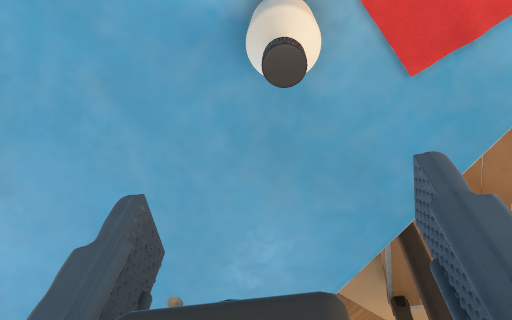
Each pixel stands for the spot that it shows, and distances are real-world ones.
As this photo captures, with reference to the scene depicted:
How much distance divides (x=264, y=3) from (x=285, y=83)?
0.14 meters

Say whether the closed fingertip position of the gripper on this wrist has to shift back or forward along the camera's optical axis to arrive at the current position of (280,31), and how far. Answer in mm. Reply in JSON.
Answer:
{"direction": "forward", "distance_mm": 226}

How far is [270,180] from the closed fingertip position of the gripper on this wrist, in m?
0.46

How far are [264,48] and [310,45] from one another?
1.77 inches

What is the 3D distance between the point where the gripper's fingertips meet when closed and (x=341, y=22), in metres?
0.41

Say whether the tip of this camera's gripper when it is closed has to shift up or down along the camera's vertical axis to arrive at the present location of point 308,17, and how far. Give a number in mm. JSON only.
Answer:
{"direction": "up", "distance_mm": 153}

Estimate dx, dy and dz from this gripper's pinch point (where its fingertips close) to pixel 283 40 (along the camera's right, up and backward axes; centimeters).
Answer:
(1.4, 11.6, -19.9)

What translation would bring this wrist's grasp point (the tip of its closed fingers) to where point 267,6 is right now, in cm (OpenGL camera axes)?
(0.3, 16.9, -26.7)

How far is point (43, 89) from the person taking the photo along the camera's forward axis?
565mm

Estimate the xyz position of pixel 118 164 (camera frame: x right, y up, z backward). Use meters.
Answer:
(-0.196, -0.006, -0.612)

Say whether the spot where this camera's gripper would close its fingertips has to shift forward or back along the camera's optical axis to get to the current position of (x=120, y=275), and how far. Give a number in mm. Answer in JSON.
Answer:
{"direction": "back", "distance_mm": 28}

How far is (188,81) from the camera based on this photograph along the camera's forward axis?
1.808 feet

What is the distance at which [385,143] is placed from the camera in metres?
0.58

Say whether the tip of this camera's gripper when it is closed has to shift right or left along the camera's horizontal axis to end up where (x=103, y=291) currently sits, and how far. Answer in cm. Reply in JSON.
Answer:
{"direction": "left", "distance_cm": 4.9}

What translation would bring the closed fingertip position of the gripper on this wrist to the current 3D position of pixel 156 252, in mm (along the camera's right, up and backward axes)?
(-45, -17, -1)

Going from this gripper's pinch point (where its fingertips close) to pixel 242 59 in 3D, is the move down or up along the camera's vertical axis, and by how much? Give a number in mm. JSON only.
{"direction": "up", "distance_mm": 142}

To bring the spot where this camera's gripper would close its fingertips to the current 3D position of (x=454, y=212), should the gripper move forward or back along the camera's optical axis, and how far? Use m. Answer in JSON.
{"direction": "back", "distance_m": 0.044}

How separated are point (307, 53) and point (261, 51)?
42 millimetres

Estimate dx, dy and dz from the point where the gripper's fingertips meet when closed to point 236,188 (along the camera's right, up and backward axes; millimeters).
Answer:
(-37, -24, -464)

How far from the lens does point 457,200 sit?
0.381 feet
